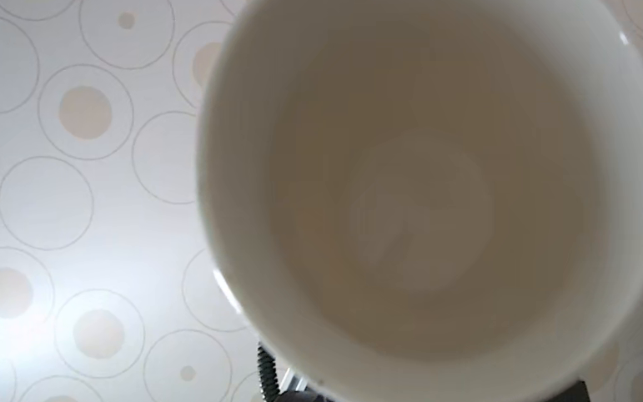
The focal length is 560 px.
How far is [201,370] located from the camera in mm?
793

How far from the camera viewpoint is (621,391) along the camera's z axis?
2.257ft

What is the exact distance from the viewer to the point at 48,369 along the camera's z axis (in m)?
0.829

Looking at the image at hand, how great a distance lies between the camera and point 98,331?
31.95 inches

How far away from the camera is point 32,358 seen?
2.727 feet

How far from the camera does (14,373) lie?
0.837m

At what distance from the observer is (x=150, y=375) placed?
0.807 metres

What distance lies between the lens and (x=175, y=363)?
79.9 centimetres

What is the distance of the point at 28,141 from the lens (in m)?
0.797
